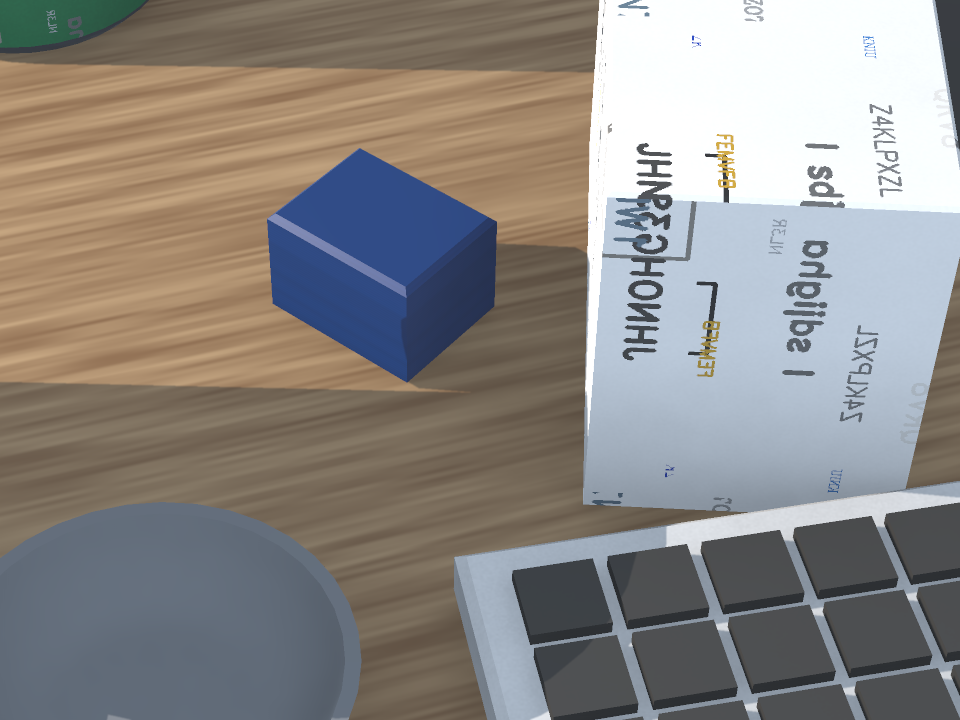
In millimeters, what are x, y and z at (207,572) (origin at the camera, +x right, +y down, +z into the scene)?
(-54, 42, 436)

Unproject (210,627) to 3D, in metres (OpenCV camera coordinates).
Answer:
(-0.053, 0.052, 0.433)

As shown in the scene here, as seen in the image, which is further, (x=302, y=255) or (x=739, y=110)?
(x=302, y=255)

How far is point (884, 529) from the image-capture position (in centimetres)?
44.2

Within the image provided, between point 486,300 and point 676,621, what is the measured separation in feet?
0.340

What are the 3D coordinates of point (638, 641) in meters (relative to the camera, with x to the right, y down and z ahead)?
(0.030, 0.053, 0.417)

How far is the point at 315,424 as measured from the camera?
1.569ft

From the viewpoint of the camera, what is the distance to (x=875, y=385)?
1.422ft

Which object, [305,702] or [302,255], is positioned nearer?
[305,702]

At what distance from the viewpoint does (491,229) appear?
0.484m

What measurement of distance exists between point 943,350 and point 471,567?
0.131 meters

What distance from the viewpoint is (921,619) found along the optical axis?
426 mm

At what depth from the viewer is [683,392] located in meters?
0.437

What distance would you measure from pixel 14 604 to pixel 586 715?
0.366 feet

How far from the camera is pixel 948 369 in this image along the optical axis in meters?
0.493

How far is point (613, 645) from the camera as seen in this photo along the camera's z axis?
1.367ft

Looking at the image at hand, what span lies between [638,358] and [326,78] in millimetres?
165

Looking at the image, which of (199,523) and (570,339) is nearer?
(199,523)

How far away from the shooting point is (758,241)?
40.8cm

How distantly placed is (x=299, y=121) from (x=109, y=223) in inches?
2.26

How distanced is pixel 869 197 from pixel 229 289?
16.6 cm
